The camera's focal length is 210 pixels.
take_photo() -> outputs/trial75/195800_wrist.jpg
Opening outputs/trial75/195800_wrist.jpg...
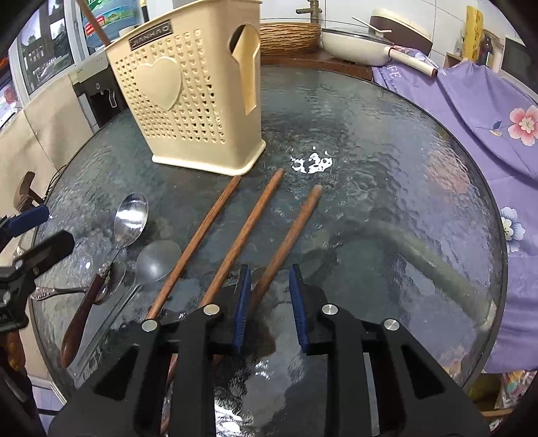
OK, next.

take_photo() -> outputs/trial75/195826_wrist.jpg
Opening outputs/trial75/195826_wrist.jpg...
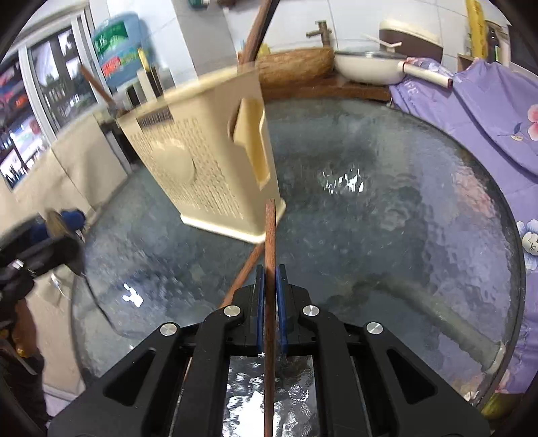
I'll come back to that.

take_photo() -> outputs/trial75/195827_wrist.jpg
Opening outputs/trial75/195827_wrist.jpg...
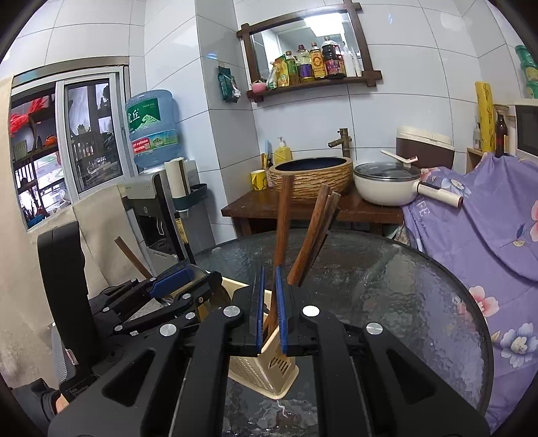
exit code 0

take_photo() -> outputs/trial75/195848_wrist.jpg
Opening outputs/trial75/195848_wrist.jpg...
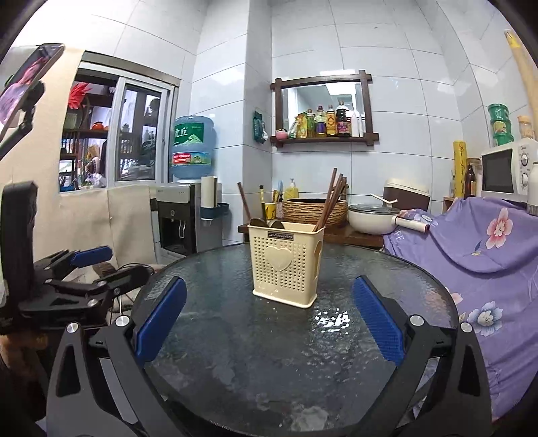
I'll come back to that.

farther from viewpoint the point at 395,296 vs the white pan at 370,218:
the white pan at 370,218
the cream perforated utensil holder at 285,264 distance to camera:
38.2 centimetres
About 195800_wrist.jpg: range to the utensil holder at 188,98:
13.5 centimetres
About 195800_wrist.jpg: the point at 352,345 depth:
5.4 centimetres
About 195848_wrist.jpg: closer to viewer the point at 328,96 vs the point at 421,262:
the point at 421,262
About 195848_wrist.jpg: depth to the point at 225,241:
133.8 centimetres
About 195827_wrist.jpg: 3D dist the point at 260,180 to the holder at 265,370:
106.6 centimetres
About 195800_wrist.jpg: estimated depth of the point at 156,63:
11.0 centimetres
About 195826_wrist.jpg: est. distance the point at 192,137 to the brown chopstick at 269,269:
10.4 centimetres
